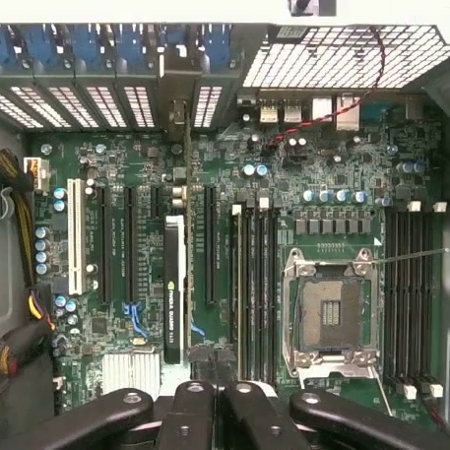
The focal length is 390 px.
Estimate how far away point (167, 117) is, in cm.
26.2
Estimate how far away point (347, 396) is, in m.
0.311
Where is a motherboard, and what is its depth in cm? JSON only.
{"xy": [244, 240], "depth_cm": 30.0}
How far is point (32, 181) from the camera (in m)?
0.253
